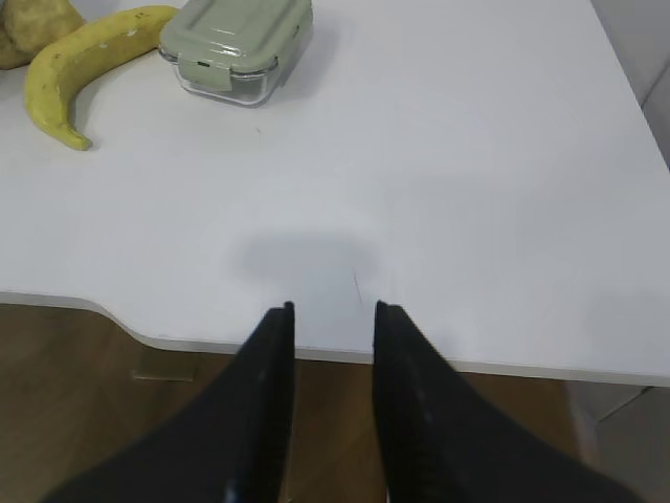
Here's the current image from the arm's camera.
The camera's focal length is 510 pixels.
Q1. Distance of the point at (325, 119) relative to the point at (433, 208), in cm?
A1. ~13.2cm

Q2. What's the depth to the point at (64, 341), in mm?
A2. ~1176mm

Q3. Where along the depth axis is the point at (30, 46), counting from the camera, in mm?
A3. ~453mm

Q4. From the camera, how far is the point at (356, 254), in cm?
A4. ~37.8cm

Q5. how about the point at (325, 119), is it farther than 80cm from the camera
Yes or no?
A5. no

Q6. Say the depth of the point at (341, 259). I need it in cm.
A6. ~37.5cm

